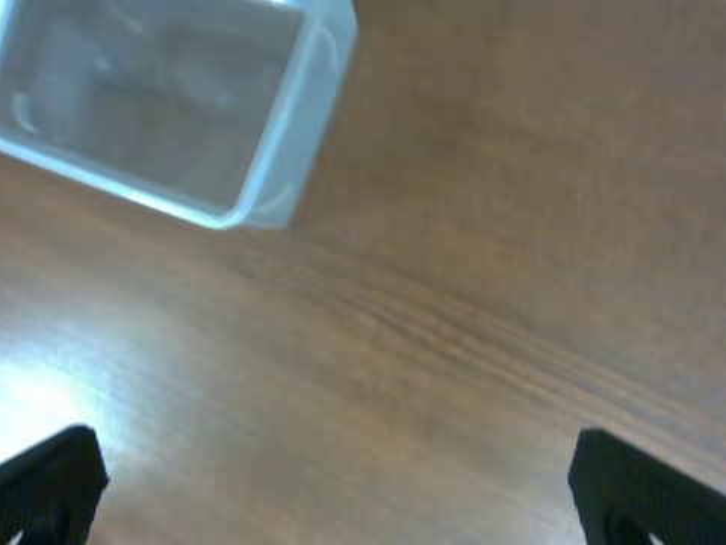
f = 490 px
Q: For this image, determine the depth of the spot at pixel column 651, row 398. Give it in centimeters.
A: 31.4
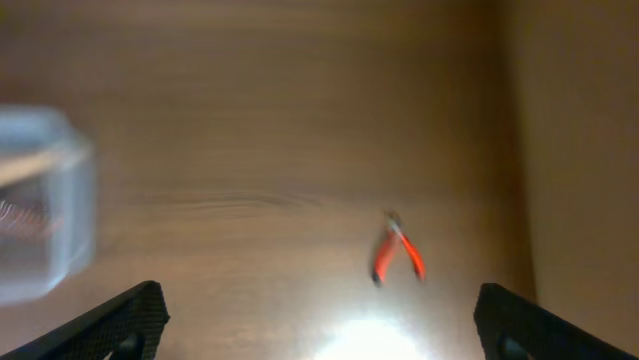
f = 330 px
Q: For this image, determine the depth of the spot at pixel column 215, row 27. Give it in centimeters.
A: 49.2
